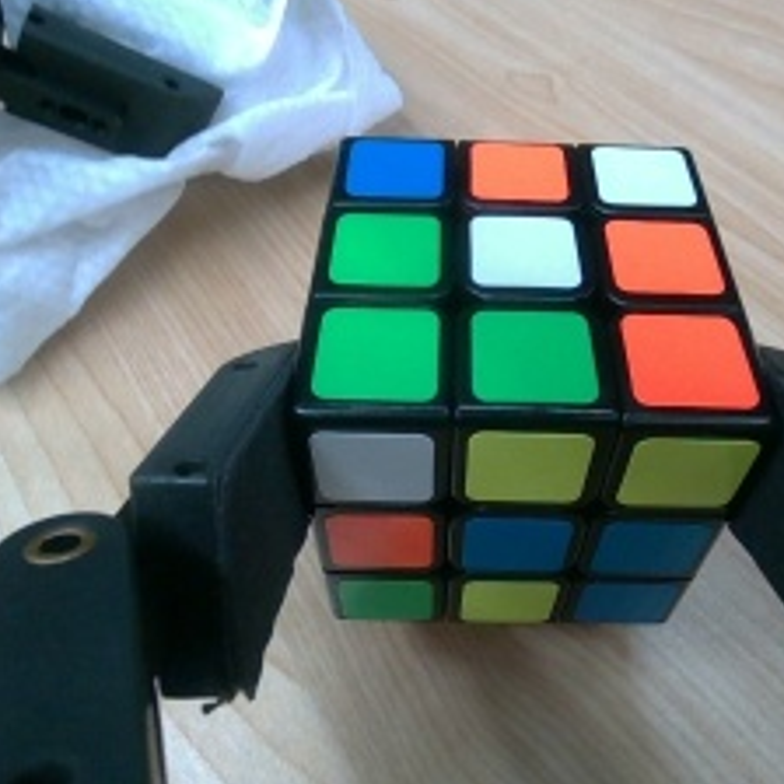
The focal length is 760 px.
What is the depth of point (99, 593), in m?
0.056
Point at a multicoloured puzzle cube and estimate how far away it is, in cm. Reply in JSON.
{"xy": [533, 414], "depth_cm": 7.5}
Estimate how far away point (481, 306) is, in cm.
8.3
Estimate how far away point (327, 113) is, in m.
0.184
